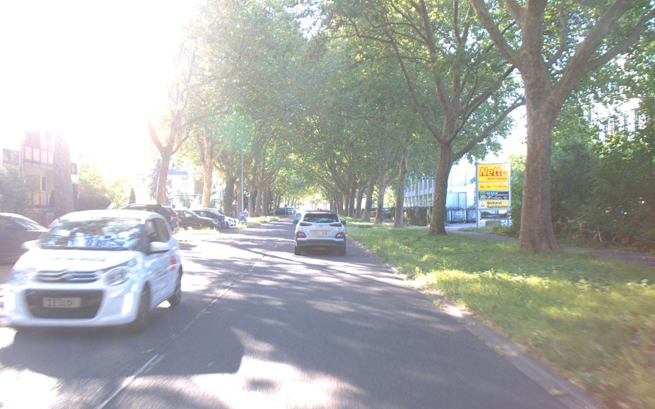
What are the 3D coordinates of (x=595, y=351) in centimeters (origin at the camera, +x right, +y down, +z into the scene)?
(265, 139, 642)

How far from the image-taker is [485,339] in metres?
8.00

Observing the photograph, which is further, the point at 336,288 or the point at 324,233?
the point at 324,233

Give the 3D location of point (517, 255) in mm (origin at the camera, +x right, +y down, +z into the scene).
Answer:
(5322, 1368, 18168)

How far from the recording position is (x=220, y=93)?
37292 mm

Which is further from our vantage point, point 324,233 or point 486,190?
point 486,190

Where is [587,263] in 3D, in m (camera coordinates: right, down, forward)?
(5.94, 1.30, 14.81)

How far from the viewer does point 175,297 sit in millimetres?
10457

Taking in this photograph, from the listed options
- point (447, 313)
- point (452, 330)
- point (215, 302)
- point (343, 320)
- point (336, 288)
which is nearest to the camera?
point (452, 330)

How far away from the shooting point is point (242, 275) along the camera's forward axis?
601 inches

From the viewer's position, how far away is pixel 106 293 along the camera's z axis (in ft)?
26.9

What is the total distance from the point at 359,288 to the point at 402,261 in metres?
5.47

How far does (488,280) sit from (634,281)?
249cm

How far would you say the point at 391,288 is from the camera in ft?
42.9

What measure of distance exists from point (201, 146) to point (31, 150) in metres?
15.2

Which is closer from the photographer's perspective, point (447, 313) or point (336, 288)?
point (447, 313)

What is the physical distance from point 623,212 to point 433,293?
16899 millimetres

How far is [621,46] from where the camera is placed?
1861 cm

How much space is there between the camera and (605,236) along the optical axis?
1144 inches

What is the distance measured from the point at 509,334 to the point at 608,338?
136 cm

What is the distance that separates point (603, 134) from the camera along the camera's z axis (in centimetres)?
2622

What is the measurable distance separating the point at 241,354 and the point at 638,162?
76.1ft

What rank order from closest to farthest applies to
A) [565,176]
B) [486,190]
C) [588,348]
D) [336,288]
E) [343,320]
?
1. [588,348]
2. [343,320]
3. [336,288]
4. [565,176]
5. [486,190]
